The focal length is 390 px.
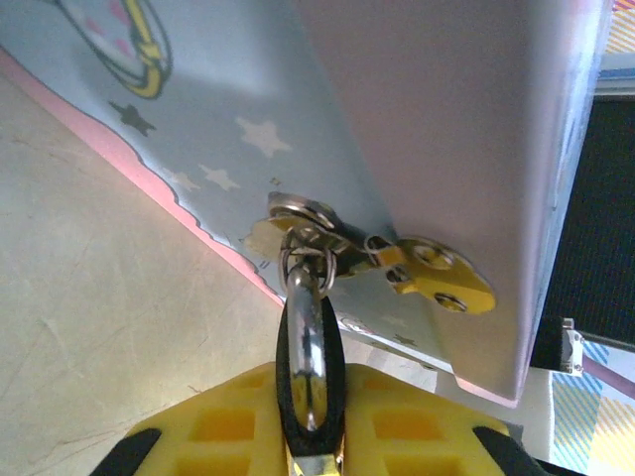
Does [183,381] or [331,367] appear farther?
[183,381]

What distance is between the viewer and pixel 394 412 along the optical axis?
0.065m

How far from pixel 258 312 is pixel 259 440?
0.215ft

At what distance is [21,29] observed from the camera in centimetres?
5.3

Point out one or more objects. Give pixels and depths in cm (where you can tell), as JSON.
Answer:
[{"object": "hasp", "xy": [298, 211], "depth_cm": 6.3}, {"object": "tin", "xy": [198, 119]}]

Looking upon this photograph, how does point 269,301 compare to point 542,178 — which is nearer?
point 542,178

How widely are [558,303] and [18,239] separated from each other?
52.8cm

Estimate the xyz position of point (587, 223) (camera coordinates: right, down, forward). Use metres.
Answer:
(0.328, -0.019, 0.457)

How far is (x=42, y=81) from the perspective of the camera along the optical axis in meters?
0.062

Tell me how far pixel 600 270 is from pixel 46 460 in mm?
532

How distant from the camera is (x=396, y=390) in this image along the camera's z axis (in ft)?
0.229

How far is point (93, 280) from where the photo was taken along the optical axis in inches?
3.05

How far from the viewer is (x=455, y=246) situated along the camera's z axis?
0.053 m

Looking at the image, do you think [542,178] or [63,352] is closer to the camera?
[542,178]

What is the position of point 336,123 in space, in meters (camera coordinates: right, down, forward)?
(0.003, -0.013, 0.043)

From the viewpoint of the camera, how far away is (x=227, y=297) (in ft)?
0.362

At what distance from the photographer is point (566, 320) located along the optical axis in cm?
17.4
